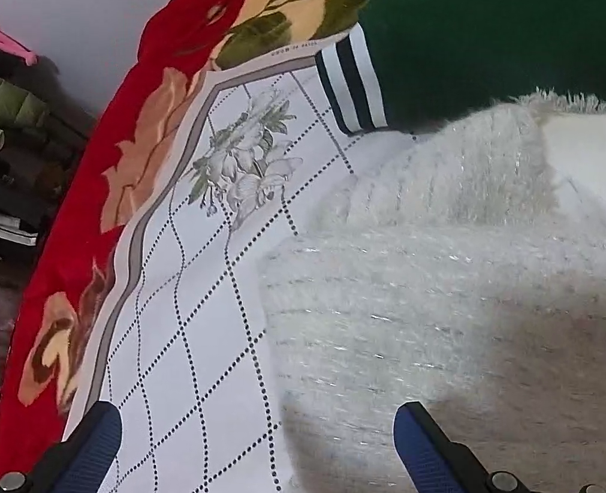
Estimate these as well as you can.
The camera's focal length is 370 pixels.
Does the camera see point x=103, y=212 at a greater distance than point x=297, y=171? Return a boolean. true
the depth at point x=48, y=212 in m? 1.063 meters
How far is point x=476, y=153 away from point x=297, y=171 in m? 0.138 meters
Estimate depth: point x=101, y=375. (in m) 0.291 meters
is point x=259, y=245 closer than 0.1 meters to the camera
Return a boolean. false
